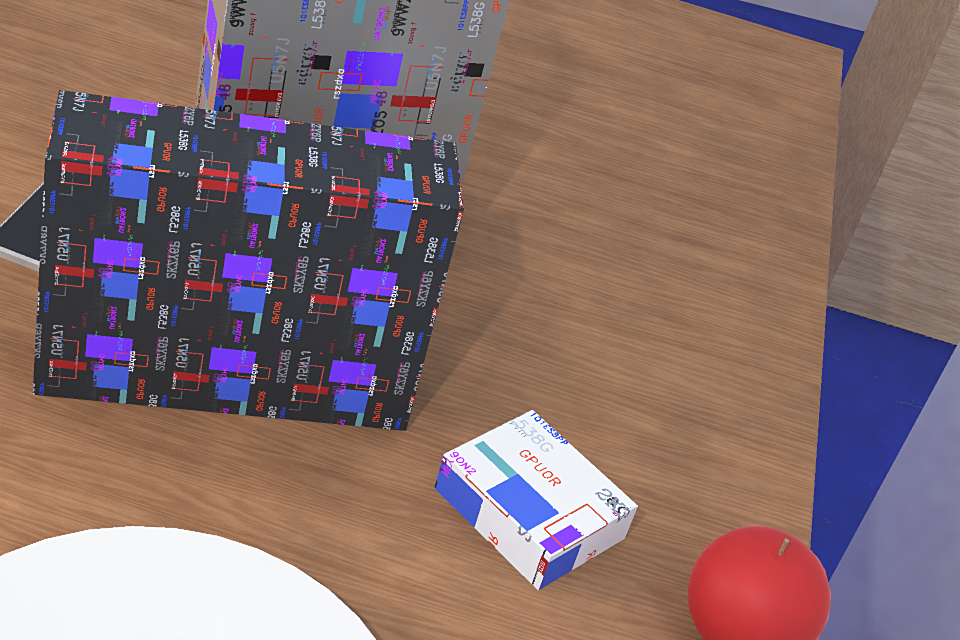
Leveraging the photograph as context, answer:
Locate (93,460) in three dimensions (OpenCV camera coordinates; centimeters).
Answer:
(-20.4, 7.4, 85.8)

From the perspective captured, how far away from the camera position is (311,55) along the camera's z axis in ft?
2.979

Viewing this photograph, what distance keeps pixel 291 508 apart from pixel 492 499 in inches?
4.21

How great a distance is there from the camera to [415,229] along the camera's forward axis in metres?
0.829

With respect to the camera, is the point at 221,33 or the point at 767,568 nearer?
the point at 767,568

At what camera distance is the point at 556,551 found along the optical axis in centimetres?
84.1

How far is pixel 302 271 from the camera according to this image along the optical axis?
2.760ft

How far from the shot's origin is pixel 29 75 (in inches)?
43.57

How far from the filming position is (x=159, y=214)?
2.658 feet

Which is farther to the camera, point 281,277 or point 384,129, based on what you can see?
point 384,129

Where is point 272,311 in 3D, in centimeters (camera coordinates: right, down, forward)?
(-10.9, -0.4, 85.8)

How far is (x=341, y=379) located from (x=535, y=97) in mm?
404

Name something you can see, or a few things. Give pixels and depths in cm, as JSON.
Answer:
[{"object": "box", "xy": [239, 262], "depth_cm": 83.4}]

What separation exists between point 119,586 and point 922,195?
1.615 m

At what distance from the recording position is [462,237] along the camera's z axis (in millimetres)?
1074

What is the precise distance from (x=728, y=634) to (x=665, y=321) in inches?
11.25

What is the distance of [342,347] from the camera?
878 mm

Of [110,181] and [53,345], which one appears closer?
[110,181]
